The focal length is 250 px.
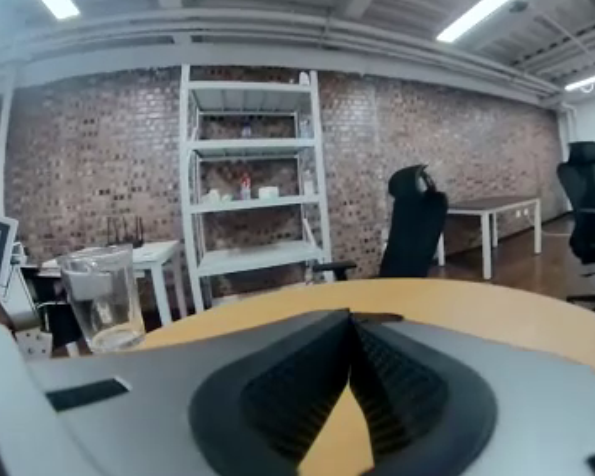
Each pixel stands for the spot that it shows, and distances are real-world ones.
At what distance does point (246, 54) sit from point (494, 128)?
3469mm

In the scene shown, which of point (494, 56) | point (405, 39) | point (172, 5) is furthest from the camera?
point (494, 56)

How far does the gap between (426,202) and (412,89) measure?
91.78 inches

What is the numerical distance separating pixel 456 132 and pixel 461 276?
1.823 meters

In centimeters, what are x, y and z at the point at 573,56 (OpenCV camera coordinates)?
(371.6, -232.6, 156.6)

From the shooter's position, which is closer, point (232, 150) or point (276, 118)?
point (232, 150)

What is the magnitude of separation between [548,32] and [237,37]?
390.0 centimetres

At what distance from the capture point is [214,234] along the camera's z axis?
2.287 metres

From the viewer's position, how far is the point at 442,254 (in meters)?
2.647

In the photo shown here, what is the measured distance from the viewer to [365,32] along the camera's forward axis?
1.825 metres

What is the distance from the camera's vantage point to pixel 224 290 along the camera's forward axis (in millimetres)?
2367

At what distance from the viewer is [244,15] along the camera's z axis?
156.0 cm

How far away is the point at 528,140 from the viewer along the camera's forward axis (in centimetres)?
289.2

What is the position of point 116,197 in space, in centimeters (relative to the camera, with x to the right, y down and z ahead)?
(-160.4, -28.4, 207.7)

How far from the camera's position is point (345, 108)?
7.615 feet

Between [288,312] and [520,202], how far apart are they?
2829 mm

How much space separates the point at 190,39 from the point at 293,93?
1262 mm

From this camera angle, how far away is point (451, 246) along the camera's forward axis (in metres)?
2.779

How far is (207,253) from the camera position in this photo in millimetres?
2208

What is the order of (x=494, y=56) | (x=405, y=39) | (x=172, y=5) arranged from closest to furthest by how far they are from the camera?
(x=172, y=5)
(x=405, y=39)
(x=494, y=56)

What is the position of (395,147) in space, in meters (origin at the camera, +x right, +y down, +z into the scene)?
(1.053, -0.970, 2.470)

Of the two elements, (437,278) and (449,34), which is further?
(437,278)

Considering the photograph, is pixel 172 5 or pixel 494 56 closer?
pixel 172 5
